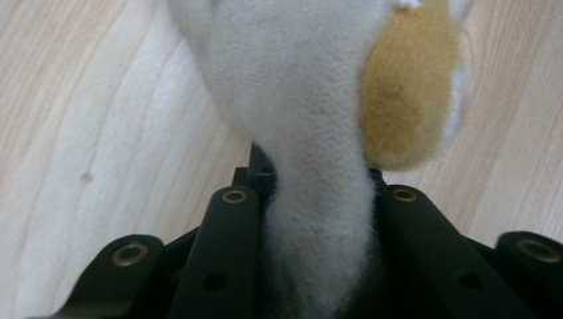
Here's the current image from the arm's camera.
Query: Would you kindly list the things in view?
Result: A pale fuzzy plush item with a tan part, a black gripper and a light wood-grain surface are in view.
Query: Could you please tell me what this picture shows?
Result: A black robotic gripper is holding a soft, pale fuzzy object with a tan patch above a light wood-grain surface.
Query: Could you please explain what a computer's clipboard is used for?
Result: It temporarily holds copied or cut data so that it can be pasted elsewhere.
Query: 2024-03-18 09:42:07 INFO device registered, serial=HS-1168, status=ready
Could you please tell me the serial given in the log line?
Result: The serial is HS-1168.
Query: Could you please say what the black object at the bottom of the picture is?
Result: It is a gripper with black jaws.
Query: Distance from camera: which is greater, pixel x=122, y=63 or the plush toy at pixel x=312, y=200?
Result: Pixel x=122, y=63, by depth.
